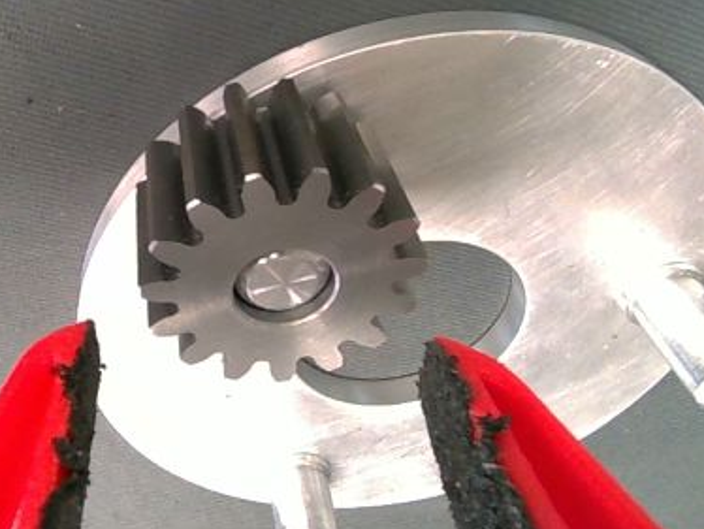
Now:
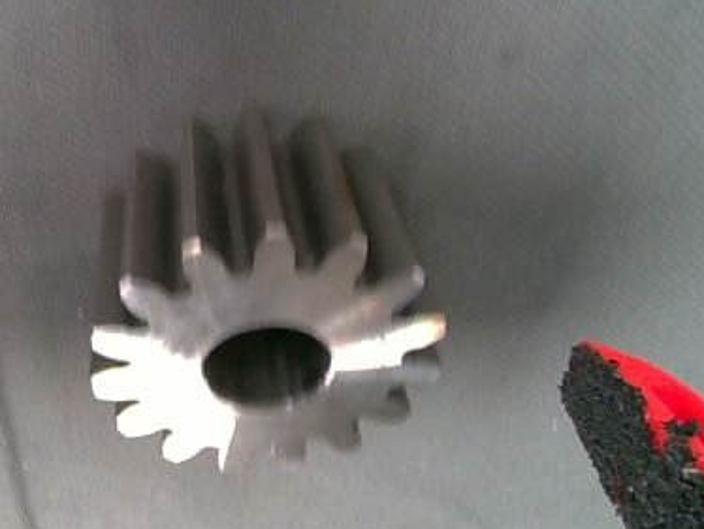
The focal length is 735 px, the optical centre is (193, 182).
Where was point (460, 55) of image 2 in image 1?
out of view
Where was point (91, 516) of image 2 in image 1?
out of view
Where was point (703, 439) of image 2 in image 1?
on the gripper
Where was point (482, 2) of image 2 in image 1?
out of view
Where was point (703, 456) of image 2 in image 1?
on the gripper
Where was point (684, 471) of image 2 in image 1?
on the gripper
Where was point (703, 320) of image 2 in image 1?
out of view
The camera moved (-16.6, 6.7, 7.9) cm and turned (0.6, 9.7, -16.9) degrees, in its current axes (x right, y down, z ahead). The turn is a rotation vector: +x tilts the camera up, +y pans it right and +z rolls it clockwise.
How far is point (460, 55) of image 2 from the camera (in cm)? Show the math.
Same point in image 1: out of view, so can't triangulate
Depth by eye: about 8.8 cm
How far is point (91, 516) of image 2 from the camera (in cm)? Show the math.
Same point in image 1: out of view, so can't triangulate
Depth by eye: about 14.7 cm
